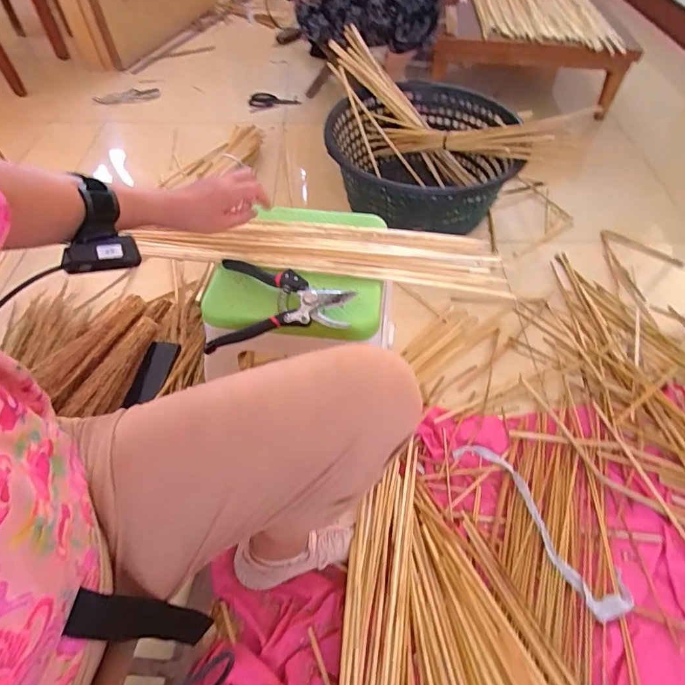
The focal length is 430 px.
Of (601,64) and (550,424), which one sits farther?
(601,64)

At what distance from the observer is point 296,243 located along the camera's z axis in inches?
24.93

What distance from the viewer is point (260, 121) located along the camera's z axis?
153.3 cm

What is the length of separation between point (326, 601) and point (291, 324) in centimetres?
41.1

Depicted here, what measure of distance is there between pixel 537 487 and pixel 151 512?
619mm

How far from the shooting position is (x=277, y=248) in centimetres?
62.7

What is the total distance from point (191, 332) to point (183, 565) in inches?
20.50

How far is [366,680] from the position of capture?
0.595 metres

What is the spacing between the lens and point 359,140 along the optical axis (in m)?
1.209

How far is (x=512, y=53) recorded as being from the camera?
1346 millimetres

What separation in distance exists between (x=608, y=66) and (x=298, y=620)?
5.586ft

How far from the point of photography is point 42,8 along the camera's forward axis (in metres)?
1.667

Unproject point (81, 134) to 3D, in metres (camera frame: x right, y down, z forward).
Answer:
(-0.938, -0.755, 1.569)

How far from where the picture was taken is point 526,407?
84.6cm

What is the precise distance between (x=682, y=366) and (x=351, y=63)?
111.5 centimetres

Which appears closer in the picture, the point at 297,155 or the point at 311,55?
the point at 297,155

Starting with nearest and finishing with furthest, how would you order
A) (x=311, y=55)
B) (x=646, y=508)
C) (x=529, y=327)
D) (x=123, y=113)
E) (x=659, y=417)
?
(x=646, y=508) < (x=659, y=417) < (x=529, y=327) < (x=123, y=113) < (x=311, y=55)

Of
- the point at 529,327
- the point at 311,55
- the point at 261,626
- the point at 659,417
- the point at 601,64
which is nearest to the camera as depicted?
the point at 261,626

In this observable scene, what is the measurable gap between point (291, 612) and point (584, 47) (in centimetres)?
165.1

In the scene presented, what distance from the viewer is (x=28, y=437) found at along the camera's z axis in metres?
0.289

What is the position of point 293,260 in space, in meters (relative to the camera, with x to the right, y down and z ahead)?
(-0.069, -0.120, 0.618)

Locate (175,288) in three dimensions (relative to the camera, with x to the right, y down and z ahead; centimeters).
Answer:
(-38.5, -13.0, 101.7)

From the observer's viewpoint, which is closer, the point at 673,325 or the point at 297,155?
the point at 673,325
